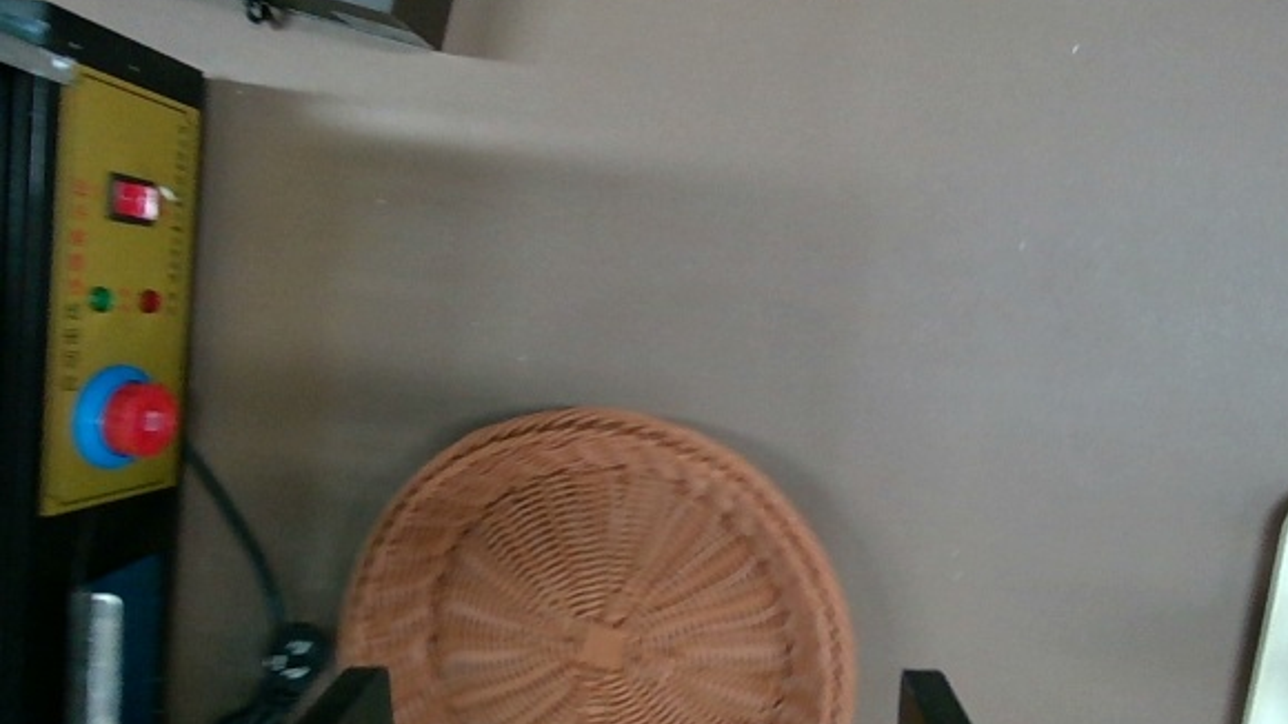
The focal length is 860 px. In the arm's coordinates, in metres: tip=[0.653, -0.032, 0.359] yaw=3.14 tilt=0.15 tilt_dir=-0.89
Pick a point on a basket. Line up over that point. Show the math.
Basket: pixel (600, 649)
Spot straight below the gripper: (743, 475)
Offset right in the image: about -0.091 m
Offset up in the image: about -0.112 m
Image right, in the arm's axes = (cos(yaw), sin(yaw)) = (cos(3.14), sin(3.14)) = (-1.000, 0.002)
Image up, in the arm's axes = (-sin(yaw), cos(yaw)) = (-0.002, -1.000)
Move = offset right * image right + offset up * image up = -0.091 * (-1.000, 0.002) + (-0.112) * (-0.002, -1.000) = (0.091, 0.112) m
Goal = tip + move = (0.653, -0.032) + (0.091, 0.112) = (0.744, 0.080) m
Length of the move = sqrt(0.091^2 + 0.112^2) = 0.144 m
Already lined up (within 0.02 m)? 0.144 >= 0.02, so no
